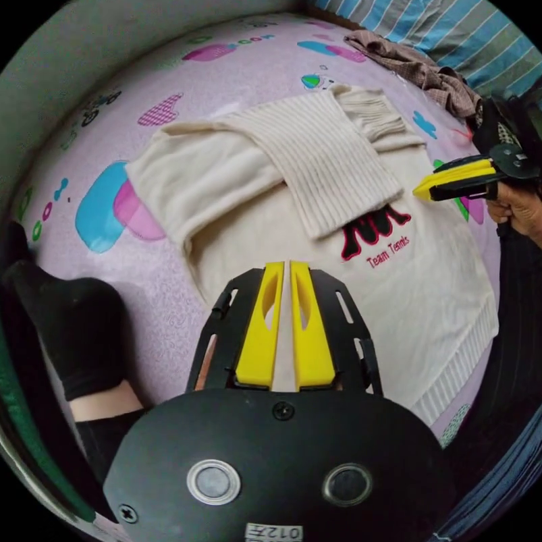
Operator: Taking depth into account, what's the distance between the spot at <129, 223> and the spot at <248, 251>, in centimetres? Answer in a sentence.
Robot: That's roughly 16.4 cm.
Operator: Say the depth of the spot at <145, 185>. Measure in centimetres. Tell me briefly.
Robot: 18.7 cm, roughly.
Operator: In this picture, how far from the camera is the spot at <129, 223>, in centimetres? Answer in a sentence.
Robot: The depth is 20.0 cm.
